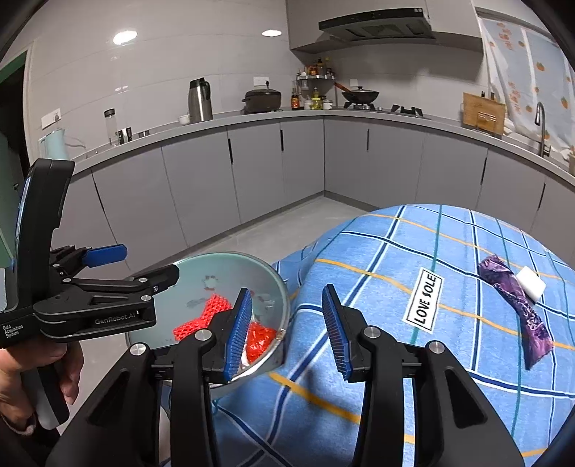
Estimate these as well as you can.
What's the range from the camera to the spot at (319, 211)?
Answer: about 175.4 centimetres
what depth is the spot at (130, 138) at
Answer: about 97.2 centimetres
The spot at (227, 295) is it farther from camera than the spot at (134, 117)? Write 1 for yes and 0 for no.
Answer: 0
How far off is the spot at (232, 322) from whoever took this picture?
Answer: about 8.9 centimetres
